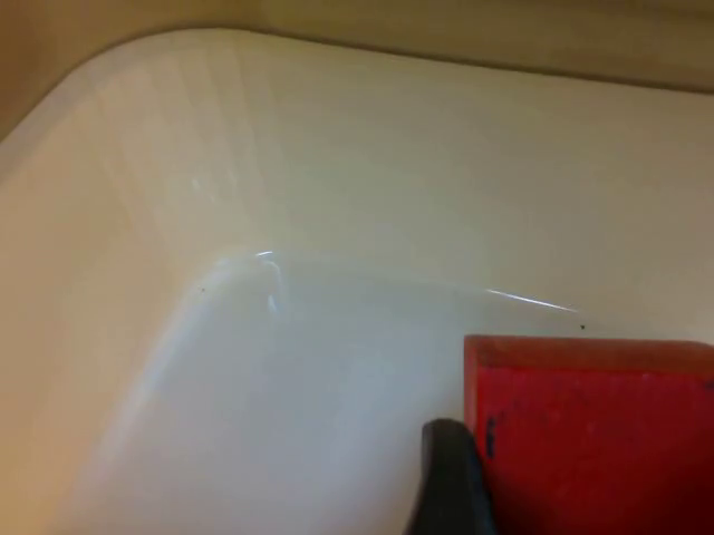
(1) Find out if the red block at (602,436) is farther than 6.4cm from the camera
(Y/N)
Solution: Y
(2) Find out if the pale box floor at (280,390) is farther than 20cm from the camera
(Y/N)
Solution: Y
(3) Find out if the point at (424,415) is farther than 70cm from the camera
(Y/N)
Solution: N
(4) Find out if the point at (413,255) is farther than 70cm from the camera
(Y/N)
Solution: N
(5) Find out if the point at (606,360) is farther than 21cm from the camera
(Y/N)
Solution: N
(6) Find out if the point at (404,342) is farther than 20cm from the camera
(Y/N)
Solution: Y
